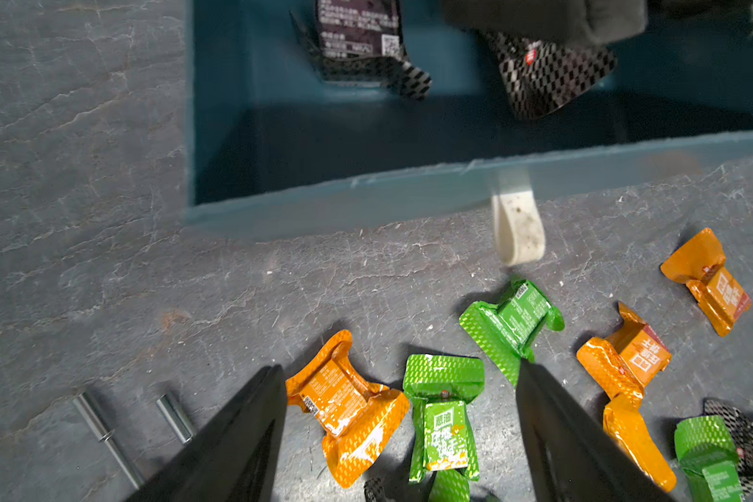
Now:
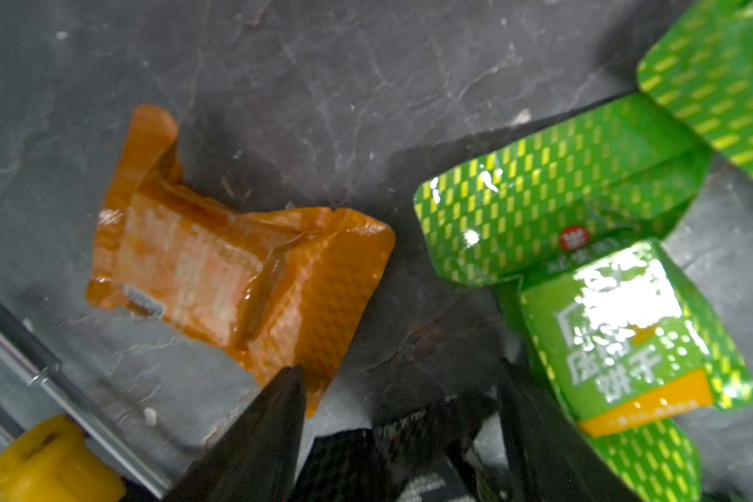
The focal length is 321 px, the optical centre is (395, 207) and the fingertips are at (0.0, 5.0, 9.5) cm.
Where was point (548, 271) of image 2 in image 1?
[435, 400]
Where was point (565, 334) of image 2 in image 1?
[434, 424]
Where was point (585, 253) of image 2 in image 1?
[446, 400]
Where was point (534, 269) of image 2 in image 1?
[431, 399]
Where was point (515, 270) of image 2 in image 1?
[426, 397]
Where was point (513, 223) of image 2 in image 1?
[429, 381]
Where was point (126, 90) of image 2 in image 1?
[290, 297]
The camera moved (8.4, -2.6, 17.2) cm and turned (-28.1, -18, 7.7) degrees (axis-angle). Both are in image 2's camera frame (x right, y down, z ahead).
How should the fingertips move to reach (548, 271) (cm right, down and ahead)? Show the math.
Same point in image 1: (435, 400)
Lens distortion: small, but non-square pixels can throw off triangulation
Estimated depth ≈ 7.7 cm
Right of the camera = (x − centre x) × depth ÷ focal length = (548 − 395) × 7.7 ÷ 321 = 3.7 cm
Down from the camera = (y − centre y) × depth ÷ focal length = (271 − 207) × 7.7 ÷ 321 = 1.5 cm
From the fingertips = (right, down, depth) − fingertips = (3.7, 1.5, 7.7) − (0.0, 5.0, 9.5) = (3.7, -3.5, -1.8) cm
Is that point where the fingertips would close? no
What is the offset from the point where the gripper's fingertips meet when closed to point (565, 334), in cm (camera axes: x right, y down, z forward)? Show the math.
Same point in image 1: (434, 424)
Lens distortion: small, but non-square pixels can throw off triangulation
Estimated depth ≈ 7.7 cm
Right of the camera = (x − centre x) × depth ÷ focal length = (565 − 395) × 7.7 ÷ 321 = 4.1 cm
Down from the camera = (y − centre y) × depth ÷ focal length = (334 − 207) × 7.7 ÷ 321 = 3.0 cm
From the fingertips = (right, down, depth) − fingertips = (4.1, 3.0, 7.7) − (0.0, 5.0, 9.5) = (4.1, -2.0, -1.8) cm
Is that point where the fingertips would close? no
